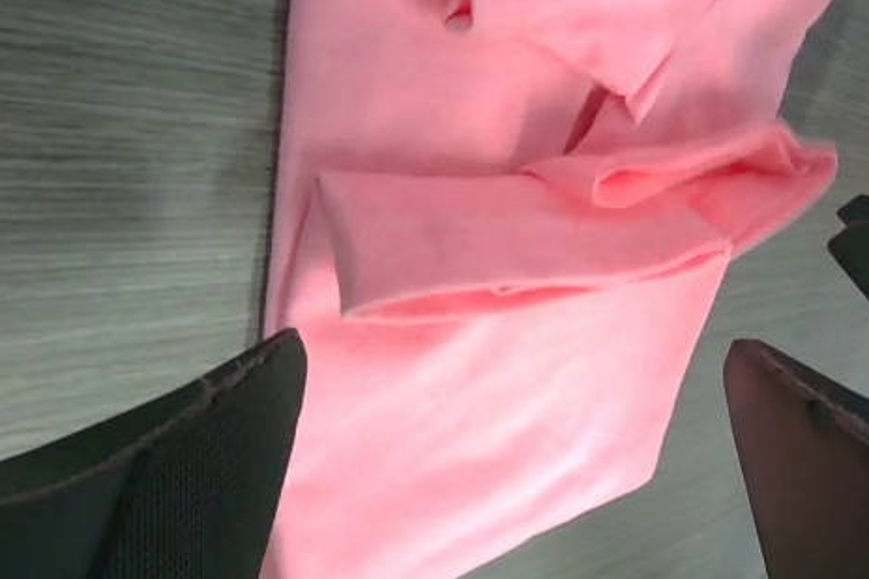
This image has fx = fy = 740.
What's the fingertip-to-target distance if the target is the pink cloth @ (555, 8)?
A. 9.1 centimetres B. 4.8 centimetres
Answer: A. 9.1 centimetres
